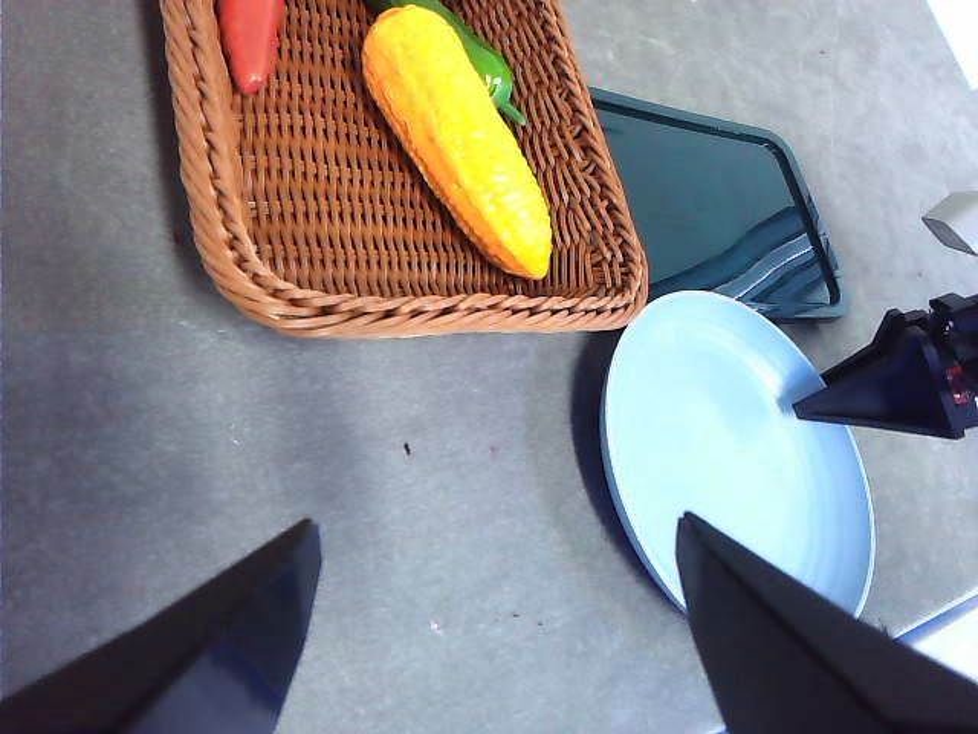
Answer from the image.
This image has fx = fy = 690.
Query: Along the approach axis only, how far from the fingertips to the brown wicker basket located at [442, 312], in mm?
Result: 145 mm
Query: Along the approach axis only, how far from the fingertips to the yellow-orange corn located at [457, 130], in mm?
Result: 223 mm
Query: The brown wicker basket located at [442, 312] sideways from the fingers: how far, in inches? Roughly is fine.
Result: 1 in left
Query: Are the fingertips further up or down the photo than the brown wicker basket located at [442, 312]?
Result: down
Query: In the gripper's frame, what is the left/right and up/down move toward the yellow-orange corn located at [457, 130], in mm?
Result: 20 mm left, then 62 mm up
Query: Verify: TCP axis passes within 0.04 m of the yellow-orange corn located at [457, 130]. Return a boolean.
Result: false
